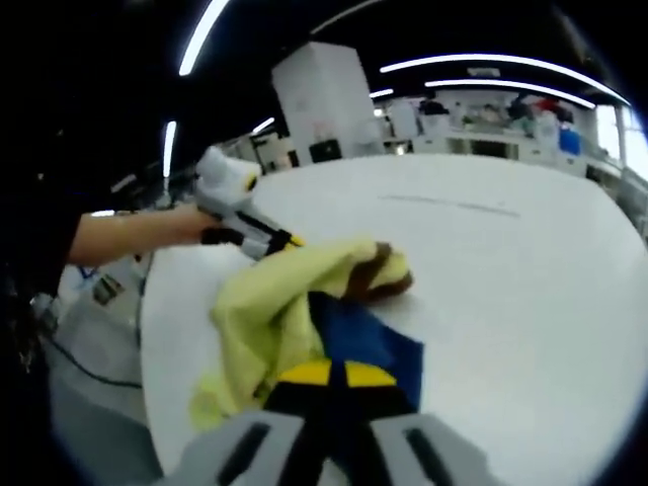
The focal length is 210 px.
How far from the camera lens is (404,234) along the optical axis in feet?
0.981

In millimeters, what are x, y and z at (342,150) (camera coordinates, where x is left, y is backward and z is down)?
(-134, -2539, -1491)

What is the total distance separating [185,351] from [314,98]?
124.74 inches

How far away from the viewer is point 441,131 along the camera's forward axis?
1.761 m

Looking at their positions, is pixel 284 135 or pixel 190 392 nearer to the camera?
pixel 190 392

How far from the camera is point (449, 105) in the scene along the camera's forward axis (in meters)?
4.033

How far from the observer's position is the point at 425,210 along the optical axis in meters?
0.350

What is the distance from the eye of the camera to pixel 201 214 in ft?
0.800

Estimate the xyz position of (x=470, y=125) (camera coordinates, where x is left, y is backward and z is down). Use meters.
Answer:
(-3.019, -3.196, -3.023)

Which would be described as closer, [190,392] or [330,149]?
[190,392]

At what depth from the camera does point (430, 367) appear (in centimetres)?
13.3

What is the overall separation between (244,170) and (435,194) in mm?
372

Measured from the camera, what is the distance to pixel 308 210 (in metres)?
0.510

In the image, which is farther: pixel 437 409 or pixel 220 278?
pixel 220 278

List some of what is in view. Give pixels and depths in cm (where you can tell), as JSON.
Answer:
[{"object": "white pillar", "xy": [324, 100], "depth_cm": 224.3}, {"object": "garment", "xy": [273, 314], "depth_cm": 13.6}, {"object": "bare table", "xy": [527, 304]}]

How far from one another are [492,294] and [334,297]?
15.6cm

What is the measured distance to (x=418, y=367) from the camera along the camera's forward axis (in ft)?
0.445

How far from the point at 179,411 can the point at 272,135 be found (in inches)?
229.90
